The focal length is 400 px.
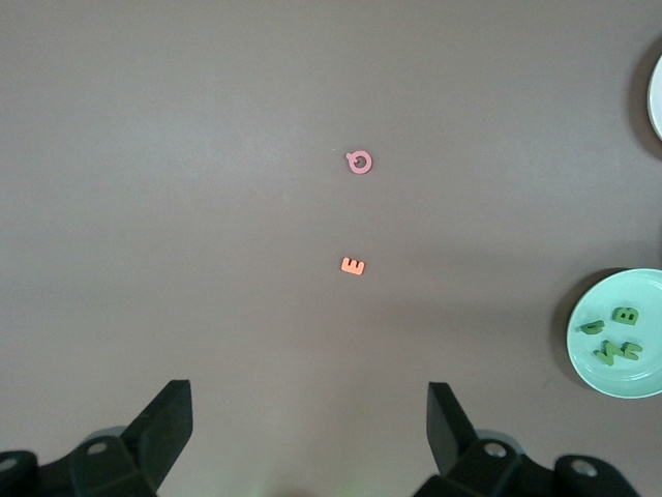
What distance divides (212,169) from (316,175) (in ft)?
0.510

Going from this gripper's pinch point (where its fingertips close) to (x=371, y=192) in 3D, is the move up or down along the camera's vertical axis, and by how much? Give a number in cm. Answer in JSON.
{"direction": "up", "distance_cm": 15.2}

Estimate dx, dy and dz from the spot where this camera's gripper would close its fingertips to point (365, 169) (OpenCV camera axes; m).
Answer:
(0.056, -0.184, 0.420)

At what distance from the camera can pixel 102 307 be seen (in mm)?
638

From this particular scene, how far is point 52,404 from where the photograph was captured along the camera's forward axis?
0.667 meters

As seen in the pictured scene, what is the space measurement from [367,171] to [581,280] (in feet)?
1.185

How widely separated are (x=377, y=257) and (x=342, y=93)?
24.3 cm

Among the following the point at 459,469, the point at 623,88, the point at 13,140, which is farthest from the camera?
the point at 13,140

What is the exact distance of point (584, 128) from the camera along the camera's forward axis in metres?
0.567

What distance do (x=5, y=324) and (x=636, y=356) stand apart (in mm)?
994

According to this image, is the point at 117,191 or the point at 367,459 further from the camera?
the point at 367,459

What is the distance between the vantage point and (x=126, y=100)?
58.9cm

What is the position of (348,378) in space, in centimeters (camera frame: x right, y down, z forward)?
(2.2, 20.0, 63.8)

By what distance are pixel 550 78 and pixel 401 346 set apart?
0.444 metres

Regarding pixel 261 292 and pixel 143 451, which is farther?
pixel 261 292

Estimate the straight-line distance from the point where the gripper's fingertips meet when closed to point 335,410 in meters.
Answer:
0.519

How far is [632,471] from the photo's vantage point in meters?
0.640

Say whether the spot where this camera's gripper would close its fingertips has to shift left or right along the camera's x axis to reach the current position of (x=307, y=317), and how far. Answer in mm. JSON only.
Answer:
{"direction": "left", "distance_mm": 31}

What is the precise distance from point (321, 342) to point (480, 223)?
30.3 cm

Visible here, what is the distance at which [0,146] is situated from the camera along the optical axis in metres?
0.606

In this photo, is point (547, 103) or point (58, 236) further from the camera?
point (58, 236)

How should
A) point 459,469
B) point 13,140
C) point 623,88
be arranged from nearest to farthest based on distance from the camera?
point 459,469 < point 623,88 < point 13,140

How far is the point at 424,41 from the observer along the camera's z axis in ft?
1.836

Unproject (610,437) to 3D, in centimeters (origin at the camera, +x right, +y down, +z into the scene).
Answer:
(44.1, 29.4, 63.3)

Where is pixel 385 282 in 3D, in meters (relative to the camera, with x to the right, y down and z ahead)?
(0.078, 0.044, 0.612)

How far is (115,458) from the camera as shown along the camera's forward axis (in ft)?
0.328

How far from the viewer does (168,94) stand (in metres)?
0.585
